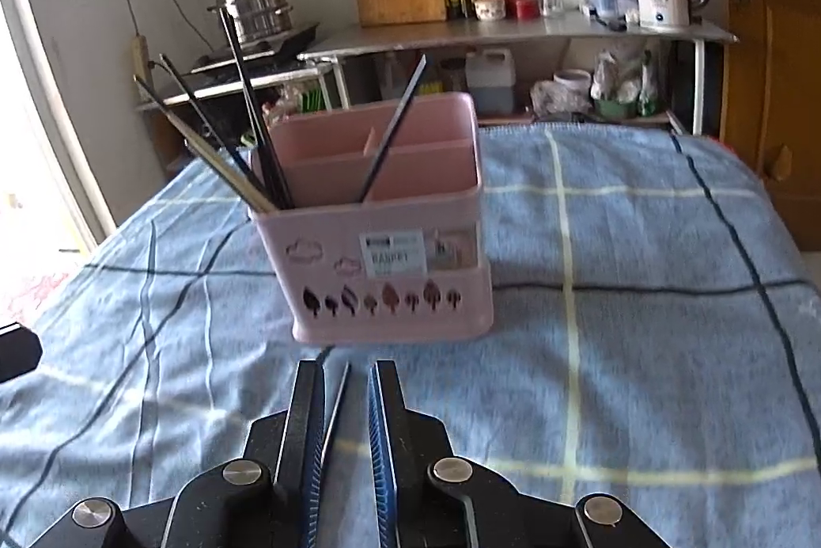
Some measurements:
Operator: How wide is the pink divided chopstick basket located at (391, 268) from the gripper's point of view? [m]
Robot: About 0.138m
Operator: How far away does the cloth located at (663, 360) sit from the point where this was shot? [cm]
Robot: About 25.3cm
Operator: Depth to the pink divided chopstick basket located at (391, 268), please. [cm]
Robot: About 30.7cm
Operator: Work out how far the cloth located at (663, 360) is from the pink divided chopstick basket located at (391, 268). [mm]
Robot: About 188mm
